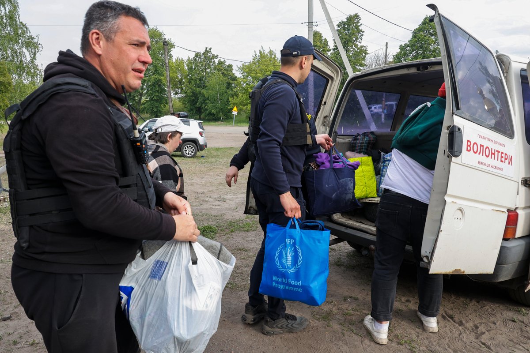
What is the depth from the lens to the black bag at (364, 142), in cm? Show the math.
Edges: (350, 142), (375, 142)
Real span parallel to the image plane ≈ 31.5 cm
Span in the image = 375 - 350 = 25 px
Focal length ≈ 400 px
Distance = focal length * real span / span in the image = 400 * 31.5 / 25 = 504.0 cm
